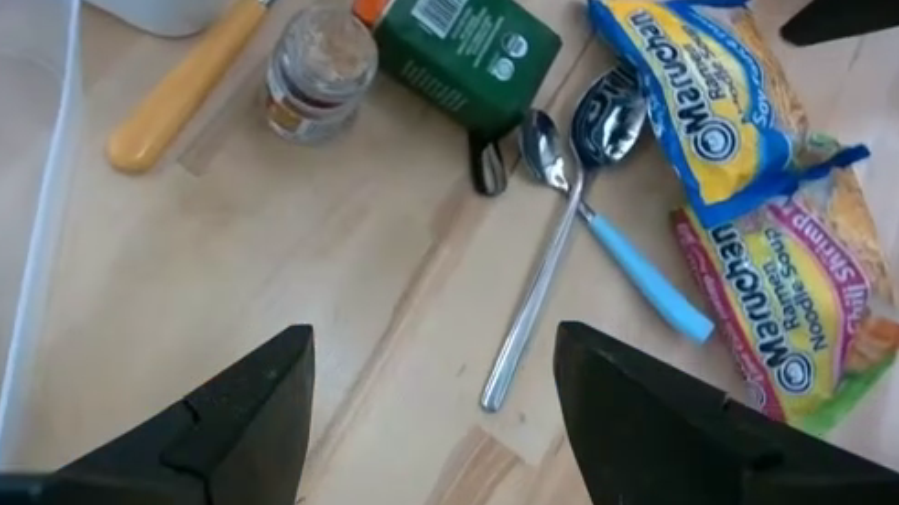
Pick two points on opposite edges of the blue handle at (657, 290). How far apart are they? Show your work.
True size ≈ 9.6 cm
Endpoints: (578, 211), (707, 339)
Size in pixels = √((707 - 578)² + (339 - 211)²) = 182 px
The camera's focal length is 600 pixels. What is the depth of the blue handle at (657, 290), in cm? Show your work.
Depth = focal length × true size / size in pixels = 600 × 9.6 / 182 = 31.6 cm
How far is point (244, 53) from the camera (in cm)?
27.2
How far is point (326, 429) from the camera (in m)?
0.25
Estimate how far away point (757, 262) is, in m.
0.31
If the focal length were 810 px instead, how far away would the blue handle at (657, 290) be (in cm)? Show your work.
Depth = focal length × true size / size in pixels = 810 × 9.6 / 182 = 42.7 cm
